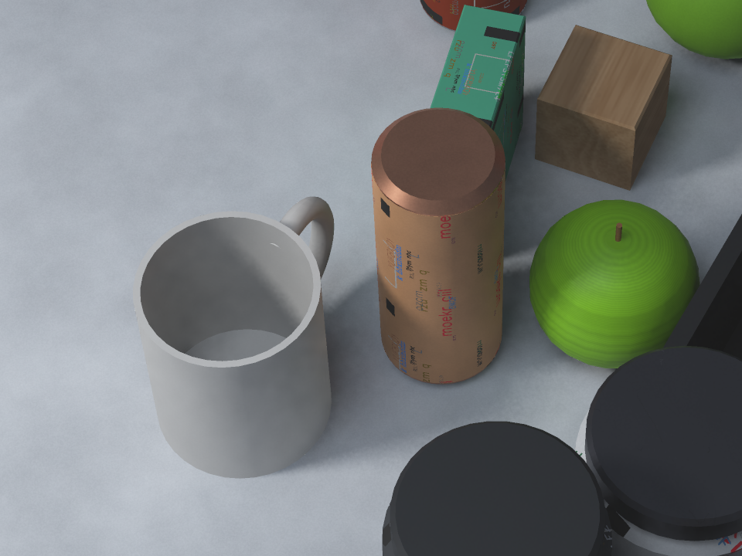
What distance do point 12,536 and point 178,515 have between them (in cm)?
7.0

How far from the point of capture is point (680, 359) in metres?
0.901

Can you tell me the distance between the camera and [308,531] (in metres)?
1.002

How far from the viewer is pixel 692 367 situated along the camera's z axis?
89.9 centimetres

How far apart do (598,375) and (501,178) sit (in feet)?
0.451

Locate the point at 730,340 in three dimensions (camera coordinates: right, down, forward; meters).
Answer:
(0.157, 0.027, 1.044)

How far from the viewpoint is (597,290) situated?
0.992m

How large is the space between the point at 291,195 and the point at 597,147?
0.142m

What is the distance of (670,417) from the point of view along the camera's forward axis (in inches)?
34.94

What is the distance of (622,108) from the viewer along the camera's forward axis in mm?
1062

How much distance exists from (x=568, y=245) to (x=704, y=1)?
0.154 m

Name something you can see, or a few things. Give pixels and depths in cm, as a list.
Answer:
- block (602, 106): 106.3 cm

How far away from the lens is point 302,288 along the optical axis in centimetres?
100.1

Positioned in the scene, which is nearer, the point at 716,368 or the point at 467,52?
the point at 716,368

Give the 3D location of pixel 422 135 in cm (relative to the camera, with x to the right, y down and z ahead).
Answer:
(2.0, -5.6, 94.8)

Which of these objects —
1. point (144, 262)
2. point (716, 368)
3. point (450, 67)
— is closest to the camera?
point (716, 368)

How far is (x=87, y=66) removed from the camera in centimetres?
114.7

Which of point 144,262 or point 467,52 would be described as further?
point 467,52
